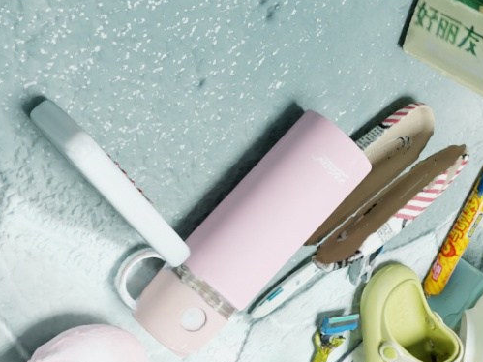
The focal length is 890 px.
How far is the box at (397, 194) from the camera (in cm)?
72.8
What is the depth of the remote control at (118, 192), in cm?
54.8
